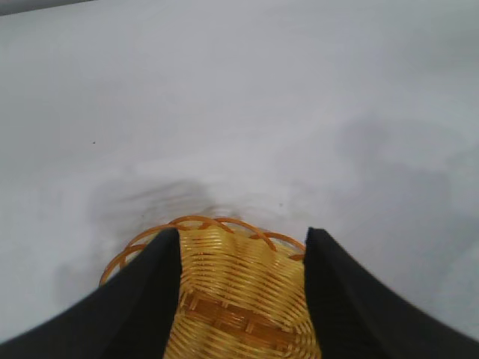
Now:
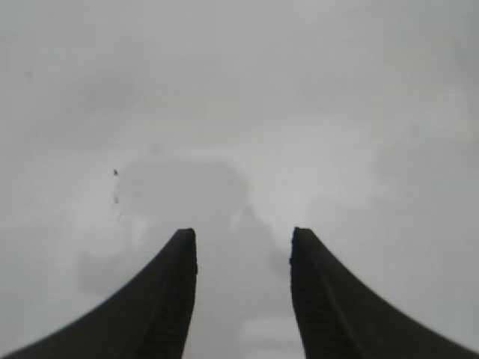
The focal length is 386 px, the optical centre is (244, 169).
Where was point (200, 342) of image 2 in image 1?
out of view
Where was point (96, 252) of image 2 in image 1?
out of view
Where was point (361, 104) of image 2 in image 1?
out of view
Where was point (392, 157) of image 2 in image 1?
out of view
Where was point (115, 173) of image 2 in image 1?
out of view
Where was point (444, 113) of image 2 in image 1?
out of view
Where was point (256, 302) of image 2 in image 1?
out of view
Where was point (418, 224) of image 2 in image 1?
out of view
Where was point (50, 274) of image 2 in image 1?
out of view
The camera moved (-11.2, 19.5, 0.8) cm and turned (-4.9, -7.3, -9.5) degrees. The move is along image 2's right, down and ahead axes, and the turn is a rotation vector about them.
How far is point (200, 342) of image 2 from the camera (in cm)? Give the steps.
Same point in image 1: out of view, so can't triangulate
Depth ~ 25.8 cm
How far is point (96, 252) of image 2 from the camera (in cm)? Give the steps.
Same point in image 1: out of view, so can't triangulate
Depth ~ 27.1 cm
